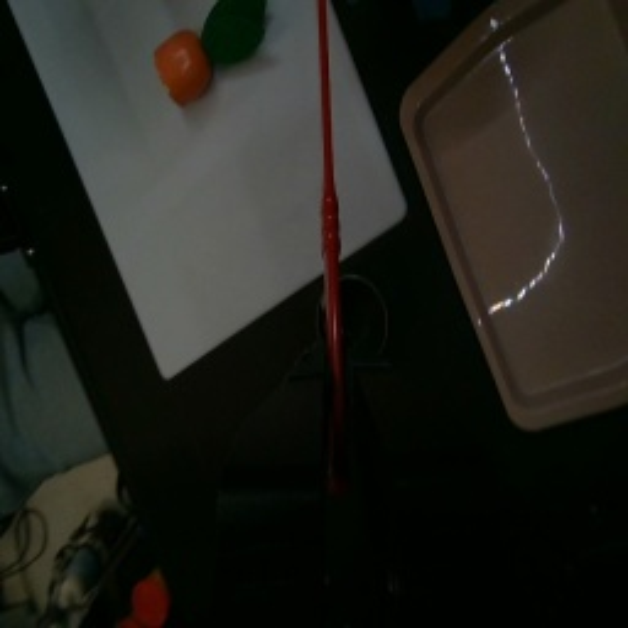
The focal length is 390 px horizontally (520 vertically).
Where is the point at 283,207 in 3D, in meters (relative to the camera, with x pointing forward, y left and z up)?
(0.335, 0.026, 0.070)

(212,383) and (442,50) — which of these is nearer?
(442,50)

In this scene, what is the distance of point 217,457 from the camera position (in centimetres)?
39.4

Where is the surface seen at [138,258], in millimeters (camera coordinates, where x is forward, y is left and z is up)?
(397, 181, 44)

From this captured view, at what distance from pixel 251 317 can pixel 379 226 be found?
0.133 m

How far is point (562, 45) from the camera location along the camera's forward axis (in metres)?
0.250

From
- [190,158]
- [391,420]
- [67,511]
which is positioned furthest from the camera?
[67,511]

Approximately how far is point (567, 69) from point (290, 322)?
9.67 inches

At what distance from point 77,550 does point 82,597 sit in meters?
0.138

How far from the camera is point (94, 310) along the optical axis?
0.428 meters

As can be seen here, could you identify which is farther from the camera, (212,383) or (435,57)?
(212,383)

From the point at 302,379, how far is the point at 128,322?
0.366 m

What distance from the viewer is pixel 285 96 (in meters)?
0.322

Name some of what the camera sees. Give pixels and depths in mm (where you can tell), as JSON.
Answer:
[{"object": "pale tray", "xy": [528, 222], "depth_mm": 270}, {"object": "knife", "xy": [327, 246]}]

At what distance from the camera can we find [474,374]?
0.973 ft

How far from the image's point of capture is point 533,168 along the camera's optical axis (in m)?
0.264

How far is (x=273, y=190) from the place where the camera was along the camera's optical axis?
33.7cm

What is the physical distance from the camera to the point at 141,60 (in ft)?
1.205
